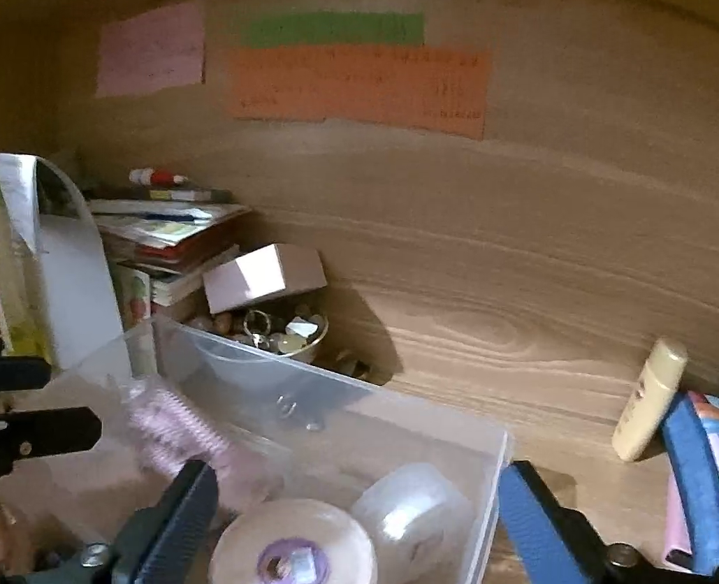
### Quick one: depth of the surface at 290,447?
Its depth is about 28.7 centimetres.

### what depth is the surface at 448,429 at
It's about 22.8 centimetres away.

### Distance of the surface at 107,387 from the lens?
25.1 centimetres or so.

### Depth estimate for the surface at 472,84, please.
About 27.9 centimetres from the camera.

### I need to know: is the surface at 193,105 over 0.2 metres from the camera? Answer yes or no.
yes

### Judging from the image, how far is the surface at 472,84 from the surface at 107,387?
About 32.8 centimetres apart.

